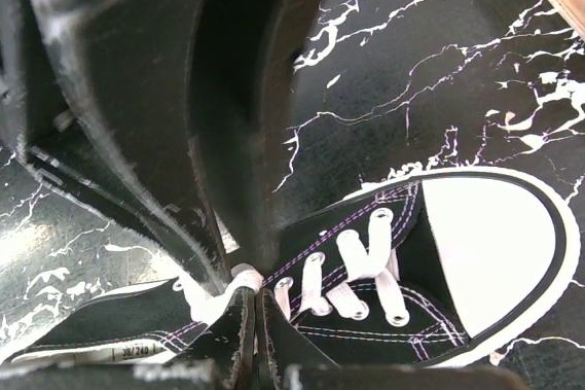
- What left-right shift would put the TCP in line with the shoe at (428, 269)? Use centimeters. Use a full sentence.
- The left-right offset of the shoe at (428, 269) with respect to the end effector is 7 cm to the right.
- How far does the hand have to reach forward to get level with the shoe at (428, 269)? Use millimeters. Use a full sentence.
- In the gripper's forward direction, the gap from the tips to the shoe at (428, 269) measures 16 mm.
